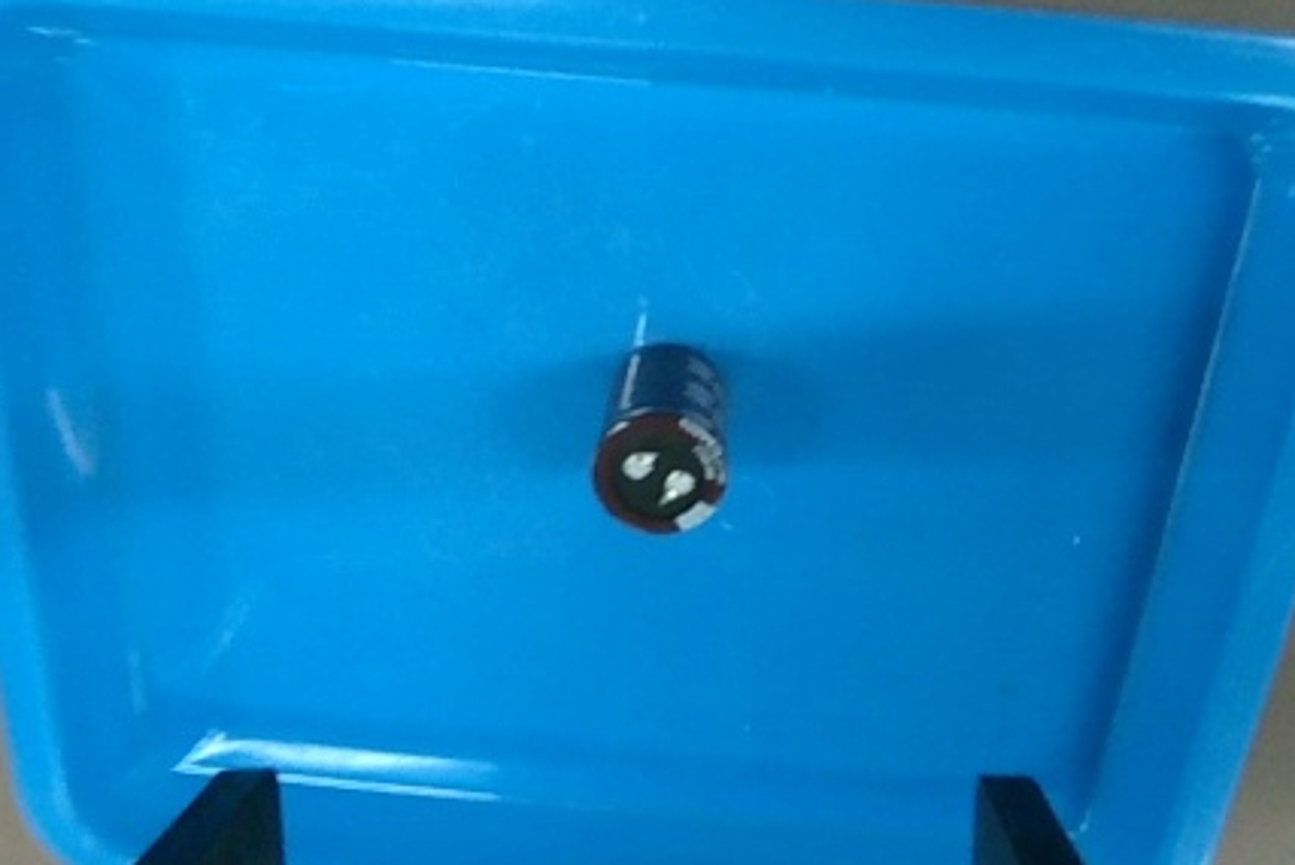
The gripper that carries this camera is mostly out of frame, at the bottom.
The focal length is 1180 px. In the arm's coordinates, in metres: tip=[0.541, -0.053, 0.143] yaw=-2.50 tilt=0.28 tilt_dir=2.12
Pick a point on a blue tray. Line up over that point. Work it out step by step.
Blue tray: pixel (298, 244)
Where the gripper would land: (665, 507)
Error right in the picture ≈ -0.092 m
Error up in the picture ≈ 0.050 m
Picture right, in the arm's axes = (cos(yaw), sin(yaw)) = (cos(-2.50), sin(-2.50)) = (-0.801, -0.598)
Picture up, in the arm's axes = (-sin(yaw), cos(yaw)) = (0.598, -0.801)
Move = error right × picture right + error up × picture up = -0.092 × (-0.801, -0.598) + 0.050 × (0.598, -0.801) = (0.104, 0.015) m
Target = tip + move = (0.541, -0.053) + (0.104, 0.015) = (0.645, -0.038) m
Length of the move = √(0.104² + 0.015²) = 0.105 m
Lined up already (within 0.02 m)? 0.105 ≥ 0.02, so no
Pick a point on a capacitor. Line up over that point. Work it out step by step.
Capacitor: pixel (662, 450)
Where the gripper would land: (665, 507)
Error right in the picture ≈ -0.001 m
Error up in the picture ≈ 0.014 m
Picture right, in the arm's axes = (cos(yaw), sin(yaw)) = (cos(-2.50), sin(-2.50)) = (-0.801, -0.598)
Picture up, in the arm's axes = (-sin(yaw), cos(yaw)) = (0.598, -0.801)
Move = error right × picture right + error up × picture up = -0.001 × (-0.801, -0.598) + 0.014 × (0.598, -0.801) = (0.009, -0.011) m
Target = tip + move = (0.541, -0.053) + (0.009, -0.011) = (0.550, -0.064) m
Length of the move = √(0.009² + (-0.011)²) = 0.014 m
Lined up already (within 0.02 m)? 0.014 < 0.02, so yes
